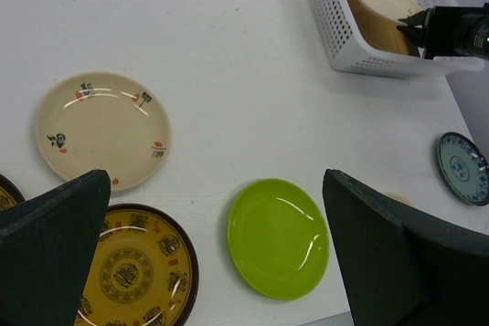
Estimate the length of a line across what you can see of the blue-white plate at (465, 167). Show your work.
Real size ~ 14.9 cm
Edges: (440, 137), (488, 203)
Size in pixels = sqrt((488 - 440)**2 + (203 - 137)**2) = 82 px
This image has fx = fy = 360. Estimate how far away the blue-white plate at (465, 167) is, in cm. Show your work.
Depth = focal length * real size / size in pixels = 360 * 14.9 / 82 = 65.4 cm
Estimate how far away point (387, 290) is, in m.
0.091
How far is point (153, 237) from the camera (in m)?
0.392
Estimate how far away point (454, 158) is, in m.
0.693
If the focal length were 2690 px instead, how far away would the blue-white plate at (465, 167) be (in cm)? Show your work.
Depth = focal length * real size / size in pixels = 2690 * 14.9 / 82 = 488.8 cm
